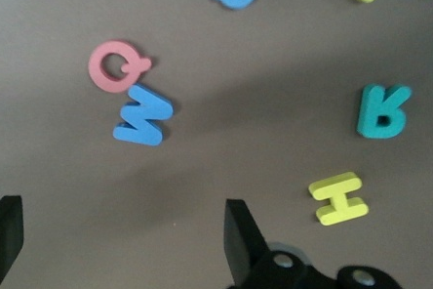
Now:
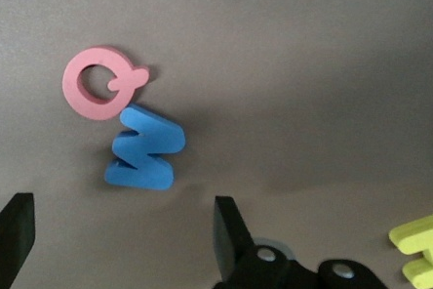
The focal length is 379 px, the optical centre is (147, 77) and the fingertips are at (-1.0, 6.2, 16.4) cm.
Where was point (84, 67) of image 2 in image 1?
[105, 54]
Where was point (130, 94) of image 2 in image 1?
[136, 75]
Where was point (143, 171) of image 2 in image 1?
[141, 132]
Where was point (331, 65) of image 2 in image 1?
[277, 67]
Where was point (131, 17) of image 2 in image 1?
[141, 21]
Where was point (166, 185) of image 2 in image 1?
[156, 143]
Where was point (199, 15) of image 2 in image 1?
[189, 23]
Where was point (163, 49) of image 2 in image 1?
[162, 45]
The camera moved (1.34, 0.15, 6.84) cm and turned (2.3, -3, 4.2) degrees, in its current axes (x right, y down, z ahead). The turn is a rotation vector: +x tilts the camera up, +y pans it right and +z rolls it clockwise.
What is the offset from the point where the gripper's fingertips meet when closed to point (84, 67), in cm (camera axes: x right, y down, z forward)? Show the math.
In image 1: (105, 54)
Lens distortion: small
With the camera's turn undone = (105, 54) rotated by (-2.3, 3, -4.2) degrees = (124, 72)
Shift in x = 124 - 84 = 40 px
Pixels from centre = 124 - 147 = -23 px
Depth = (focal length × move right - pixels from centre × move ahead) / shift = (379 × 1.34 - (-23) × 6.84) / 40 = (507.86 - (-157.32)) / 40 = 665.18 / 40 = 16.6 cm
Right of the camera = (x - centre x) × depth / focal length = (84 - 147) × 16.6 / 379 = -2.8 cm
Down from the camera = (y - centre y) × depth / focal length = (67 - 77) × 16.6 / 379 = -0.4 cm
From the fingertips = (right, down, depth) - fingertips = (-2.8, -0.4, 16.6) - (-1.0, 6.2, 16.4) = (-1.8, -6.6, 0.2) cm
Is that point where the fingertips would close? no
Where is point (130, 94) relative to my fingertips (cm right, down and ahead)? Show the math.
In image 1: (136, 75)
Lens distortion: small
With the camera's turn undone = (136, 75) rotated by (-2.3, 3, -4.2) degrees = (156, 90)
Shift in x = 156 - 130 = 26 px
Pixels from centre = 156 - 147 = 9 px
Depth = (focal length × move right - pixels from centre × move ahead) / shift = (379 × 1.34 - 9 × 6.84) / 26 = (507.86 - 61.56) / 26 = 446.3 / 26 = 17.2 cm
Right of the camera = (x - centre x) × depth / focal length = (130 - 147) × 17.2 / 379 = -0.8 cm
Down from the camera = (y - centre y) × depth / focal length = (94 - 77) × 17.2 / 379 = 0.8 cm
From the fingertips = (right, down, depth) - fingertips = (-0.8, 0.8, 17.2) - (-1.0, 6.2, 16.4) = (0.2, -5.4, 0.8) cm
Is that point where the fingertips would close? no
